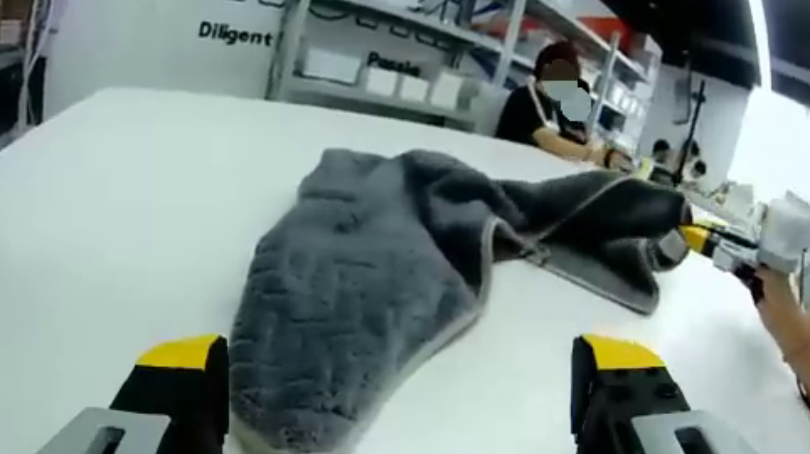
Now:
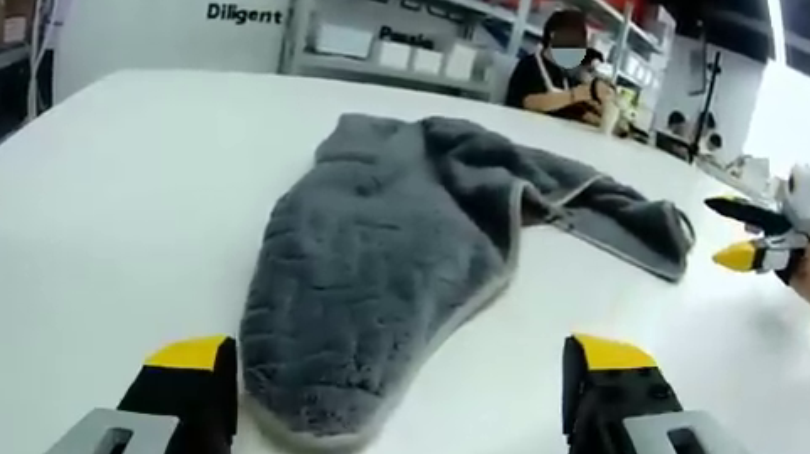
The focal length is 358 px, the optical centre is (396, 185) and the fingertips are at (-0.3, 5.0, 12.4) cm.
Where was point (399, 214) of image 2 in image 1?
[376, 252]
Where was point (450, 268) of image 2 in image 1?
[421, 305]
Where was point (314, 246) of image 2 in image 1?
[294, 282]
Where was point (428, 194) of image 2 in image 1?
[405, 230]
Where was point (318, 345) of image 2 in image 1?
[296, 373]
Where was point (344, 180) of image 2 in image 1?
[325, 218]
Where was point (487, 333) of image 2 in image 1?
[456, 366]
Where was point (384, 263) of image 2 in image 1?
[359, 300]
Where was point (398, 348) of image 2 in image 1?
[368, 379]
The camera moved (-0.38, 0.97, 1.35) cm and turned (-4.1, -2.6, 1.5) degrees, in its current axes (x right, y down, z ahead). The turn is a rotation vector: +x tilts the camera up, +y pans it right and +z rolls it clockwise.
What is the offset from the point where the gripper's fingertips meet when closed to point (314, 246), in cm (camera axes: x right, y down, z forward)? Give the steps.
Same point in image 1: (294, 282)
Lens distortion: too large to triangulate
Depth by eye ~ 16.5 cm
Right of the camera = (x - centre x) * depth / focal length = (314 - 396) * 16.5 / 358 = -3.8 cm
Down from the camera = (y - centre y) * depth / focal length = (246 - 185) * 16.5 / 358 = 2.8 cm
Offset = (right, down, depth) - fingertips = (-3.8, 2.8, 16.5) - (-0.3, 5.0, 12.4) = (-3.5, -2.2, 4.1) cm
Would the fingertips close on that exact spot? no
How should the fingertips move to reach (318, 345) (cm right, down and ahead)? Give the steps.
Same point in image 1: (296, 373)
Lens distortion: too large to triangulate
Depth by eye ~ 11.8 cm
Right of the camera ~ -2.8 cm
Down from the camera ~ 5.8 cm
Offset = (right, down, depth) - fingertips = (-2.8, 5.8, 11.8) - (-0.3, 5.0, 12.4) = (-2.5, 0.8, -0.6) cm
Would the fingertips close on that exact spot? maybe
